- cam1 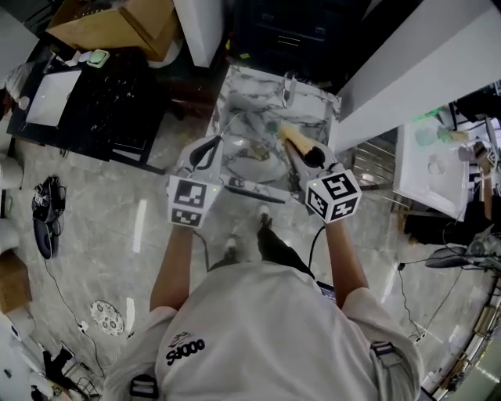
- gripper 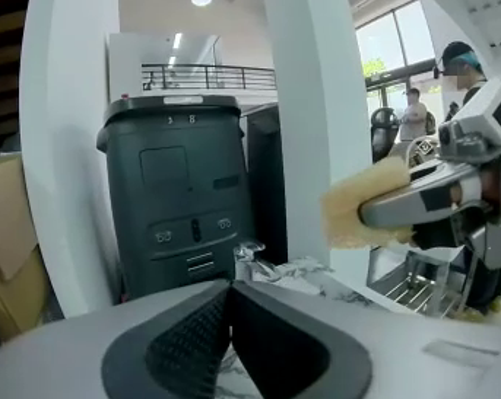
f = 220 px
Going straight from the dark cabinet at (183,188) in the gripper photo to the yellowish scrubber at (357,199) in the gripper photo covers 0.6m.
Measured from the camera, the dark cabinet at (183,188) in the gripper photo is 0.7m away.
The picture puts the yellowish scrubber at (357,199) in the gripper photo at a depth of 0.2m.
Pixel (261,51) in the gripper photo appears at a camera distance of 5.2m.
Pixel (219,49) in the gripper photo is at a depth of 4.9m.
